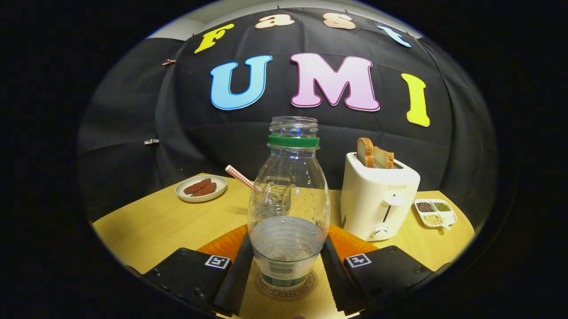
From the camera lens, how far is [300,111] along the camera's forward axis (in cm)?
50.1

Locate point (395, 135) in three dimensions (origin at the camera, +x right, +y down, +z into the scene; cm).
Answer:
(41.4, -13.1, 44.4)

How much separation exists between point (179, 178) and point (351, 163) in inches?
38.67

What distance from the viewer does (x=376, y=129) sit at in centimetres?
45.6

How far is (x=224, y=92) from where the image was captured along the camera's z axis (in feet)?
1.794

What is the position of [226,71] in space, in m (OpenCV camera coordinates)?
(-0.303, -0.521, 0.516)

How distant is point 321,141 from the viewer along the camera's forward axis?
0.511 m

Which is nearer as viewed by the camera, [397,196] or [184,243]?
[397,196]

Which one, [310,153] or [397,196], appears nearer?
[310,153]

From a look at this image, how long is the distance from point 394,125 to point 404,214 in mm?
430

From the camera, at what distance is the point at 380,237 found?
187 millimetres

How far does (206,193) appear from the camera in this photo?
1.363ft

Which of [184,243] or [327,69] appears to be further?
[327,69]

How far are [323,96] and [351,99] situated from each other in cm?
10.3

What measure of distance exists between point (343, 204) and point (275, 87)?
523 mm

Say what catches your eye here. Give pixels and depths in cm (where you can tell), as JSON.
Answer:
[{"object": "orange mat", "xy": [224, 243], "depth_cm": 9.2}, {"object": "red-and-white checked straw", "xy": [239, 177]}, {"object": "clear plastic bottle", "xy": [288, 194]}, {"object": "white toaster", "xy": [377, 194], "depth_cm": 18.0}, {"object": "round coaster", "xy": [306, 285]}, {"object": "wooden table", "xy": [147, 225]}]

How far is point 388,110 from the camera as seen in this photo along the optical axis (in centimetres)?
42.3

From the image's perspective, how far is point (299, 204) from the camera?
0.087m
